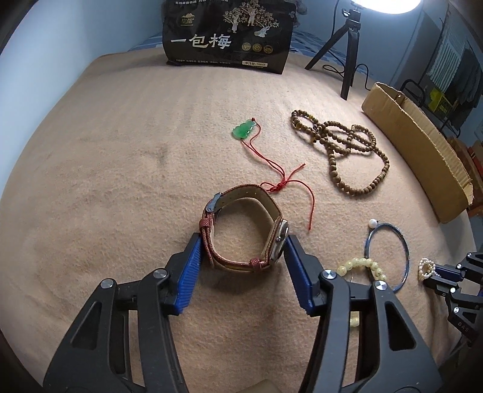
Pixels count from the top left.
Does a 8.4 cm opening suffice to grasp the watch across its width? (Y/N)
Y
Is the black snack bag or is the cardboard box near x=385, y=102 the farther one from the camera?
black snack bag
